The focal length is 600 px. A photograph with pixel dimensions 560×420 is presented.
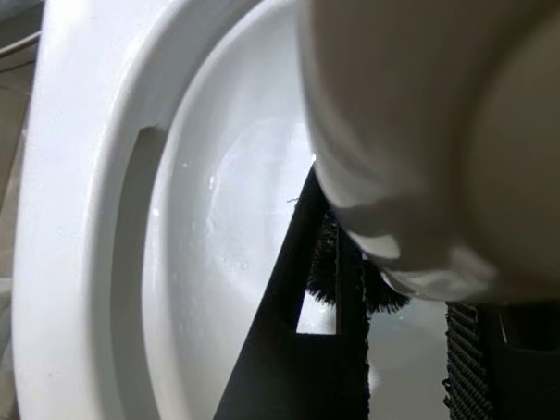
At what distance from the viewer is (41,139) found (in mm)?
315

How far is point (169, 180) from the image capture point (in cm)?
37.0

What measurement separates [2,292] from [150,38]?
0.635 meters

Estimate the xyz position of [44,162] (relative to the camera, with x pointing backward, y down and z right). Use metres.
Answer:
(-0.315, -0.024, -0.118)

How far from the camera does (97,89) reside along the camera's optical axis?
1.006 ft

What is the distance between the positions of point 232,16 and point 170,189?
0.110 meters

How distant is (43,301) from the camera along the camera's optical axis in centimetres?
31.8

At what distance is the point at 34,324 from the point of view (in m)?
0.319

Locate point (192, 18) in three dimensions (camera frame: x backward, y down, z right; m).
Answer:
(-0.313, -0.099, -0.045)

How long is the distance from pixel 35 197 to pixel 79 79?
0.064 metres

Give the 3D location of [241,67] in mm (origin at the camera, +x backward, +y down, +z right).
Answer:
(-375, -89, -23)

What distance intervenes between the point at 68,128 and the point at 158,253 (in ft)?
0.314

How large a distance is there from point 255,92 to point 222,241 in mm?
104

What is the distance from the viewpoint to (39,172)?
316 mm

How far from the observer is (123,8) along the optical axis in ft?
0.986

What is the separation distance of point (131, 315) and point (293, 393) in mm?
294

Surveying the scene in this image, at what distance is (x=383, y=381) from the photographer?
40.7cm

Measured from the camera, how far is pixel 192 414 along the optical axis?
376mm
